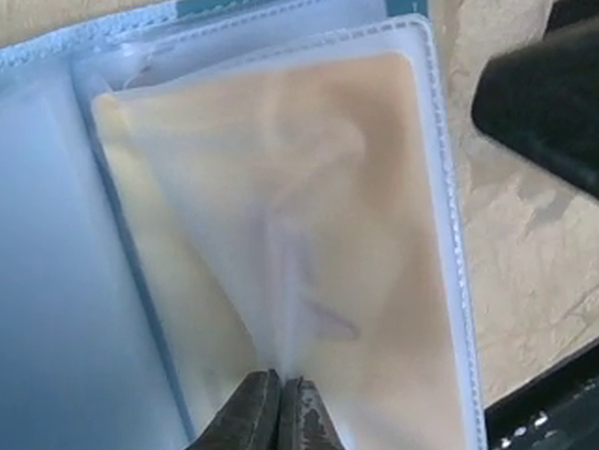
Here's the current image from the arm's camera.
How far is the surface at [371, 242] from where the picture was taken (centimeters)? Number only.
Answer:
13.7
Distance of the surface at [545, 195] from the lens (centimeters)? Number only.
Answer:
22.0
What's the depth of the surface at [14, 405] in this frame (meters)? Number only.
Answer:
0.157
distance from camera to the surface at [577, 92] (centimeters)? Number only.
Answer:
11.9
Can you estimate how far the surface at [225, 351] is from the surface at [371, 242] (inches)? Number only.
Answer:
1.7
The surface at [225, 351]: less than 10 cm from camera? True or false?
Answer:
False.
